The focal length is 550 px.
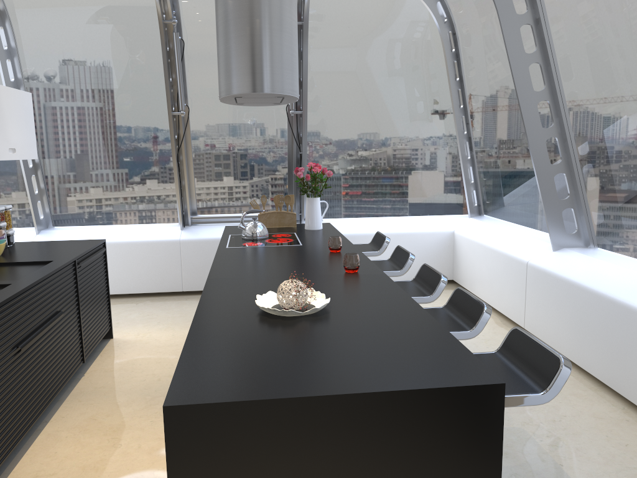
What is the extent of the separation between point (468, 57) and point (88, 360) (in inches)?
181

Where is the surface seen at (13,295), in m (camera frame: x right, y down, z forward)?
(-1.55, 0.29, 2.80)

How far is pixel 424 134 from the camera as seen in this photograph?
248 inches

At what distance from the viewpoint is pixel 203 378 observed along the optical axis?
1.73 m

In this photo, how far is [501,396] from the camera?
1665 millimetres

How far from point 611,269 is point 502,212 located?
2.39 meters

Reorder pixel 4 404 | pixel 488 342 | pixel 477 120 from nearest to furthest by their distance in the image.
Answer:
pixel 4 404, pixel 488 342, pixel 477 120

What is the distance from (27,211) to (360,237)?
12.2ft

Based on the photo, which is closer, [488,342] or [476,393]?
[476,393]

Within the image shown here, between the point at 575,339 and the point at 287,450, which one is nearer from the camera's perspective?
the point at 287,450

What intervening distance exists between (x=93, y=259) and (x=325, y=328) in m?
2.70

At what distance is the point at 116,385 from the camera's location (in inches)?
147

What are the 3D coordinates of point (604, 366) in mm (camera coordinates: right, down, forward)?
(1827, 811, 3519)

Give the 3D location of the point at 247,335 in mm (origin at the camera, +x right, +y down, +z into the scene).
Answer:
(-275, 371, 2130)

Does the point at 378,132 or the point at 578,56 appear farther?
the point at 378,132

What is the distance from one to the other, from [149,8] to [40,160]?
2019 mm

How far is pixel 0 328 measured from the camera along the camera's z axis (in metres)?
2.66

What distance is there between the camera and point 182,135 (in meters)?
5.78

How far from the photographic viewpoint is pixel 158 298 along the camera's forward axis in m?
5.97

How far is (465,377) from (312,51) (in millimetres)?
4750

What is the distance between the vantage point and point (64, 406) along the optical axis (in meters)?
3.44

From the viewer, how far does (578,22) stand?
378cm

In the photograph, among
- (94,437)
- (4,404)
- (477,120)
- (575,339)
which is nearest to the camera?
(4,404)
